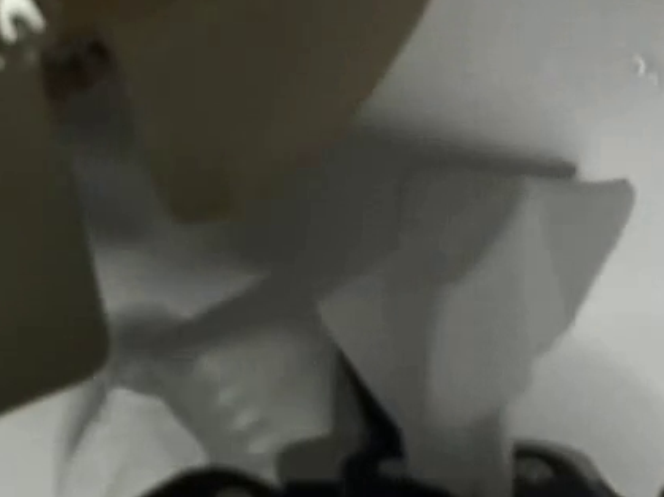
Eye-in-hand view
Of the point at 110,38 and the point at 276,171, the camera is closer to the point at 110,38.
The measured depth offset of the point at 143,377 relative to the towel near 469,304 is four centimetres.
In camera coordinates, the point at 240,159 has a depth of thirteen centimetres.
